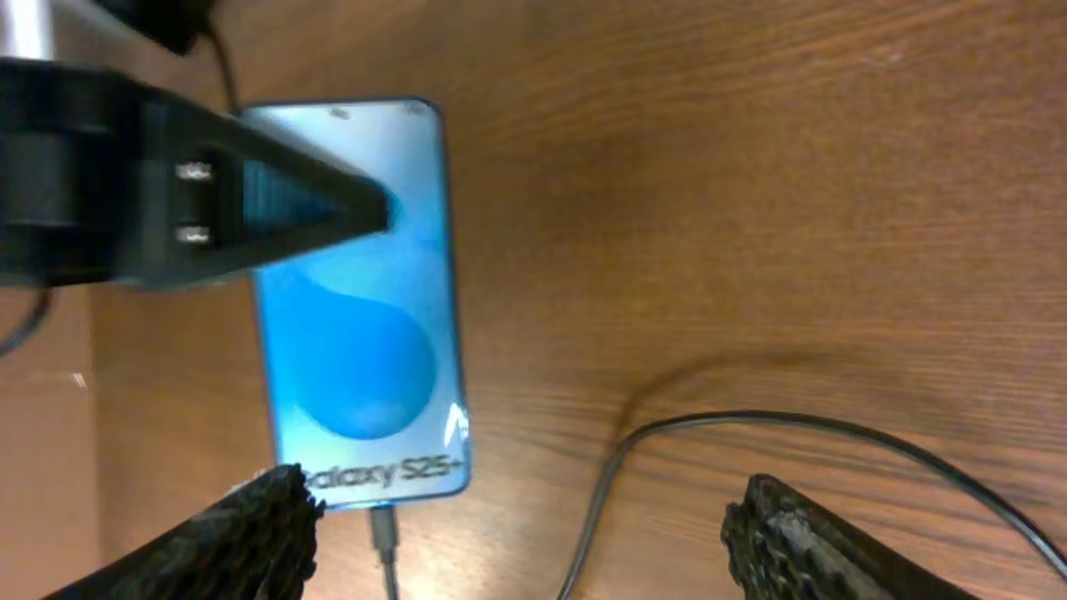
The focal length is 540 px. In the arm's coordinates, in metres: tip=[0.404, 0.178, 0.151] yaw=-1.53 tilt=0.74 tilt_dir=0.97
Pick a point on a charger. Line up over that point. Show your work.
Charger: at (817, 422)
Where the gripper would land: (756, 380)
Error right in the image ~ 0.023 m
Error up in the image ~ -0.014 m
Image right, in the arm's axes = (cos(yaw), sin(yaw)) = (cos(-1.53), sin(-1.53)) = (0.041, -0.999)
Image up, in the arm's axes = (-sin(yaw), cos(yaw)) = (0.999, 0.041)
Move = error right * image right + error up * image up = 0.023 * (0.041, -0.999) + (-0.014) * (0.999, 0.041) = (-0.013, -0.024) m
Goal = tip + move = (0.404, 0.178) + (-0.013, -0.024) = (0.391, 0.154) m
Length of the move = sqrt((-0.013)**2 + (-0.024)**2) = 0.027 m
Lined up before the move (within 0.02 m)? 0.027 >= 0.02, so no
